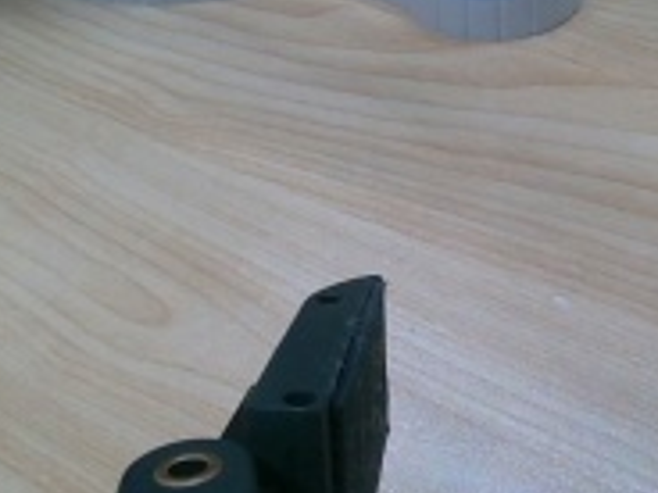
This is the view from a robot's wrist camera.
As far as I can tell, pixel (341, 398) is 3.0in from the camera.
Between pixel (209, 144) and pixel (151, 412), the object deeper in the scene is pixel (209, 144).
A straight line from pixel (341, 398) to pixel (491, 351) would be 3.4in long.
When pixel (491, 351) and pixel (309, 280) are compared by camera distance, the farther is pixel (309, 280).
As far as I can tell, pixel (302, 62) is 9.8in from the camera.
The z-distance from the camera to pixel (620, 26) is 9.4in.
